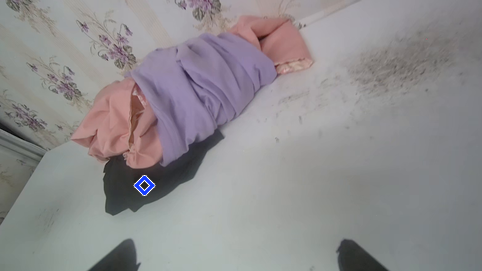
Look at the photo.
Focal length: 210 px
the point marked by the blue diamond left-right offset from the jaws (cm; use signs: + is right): -12.5
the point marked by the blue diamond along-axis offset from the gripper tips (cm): 16.8
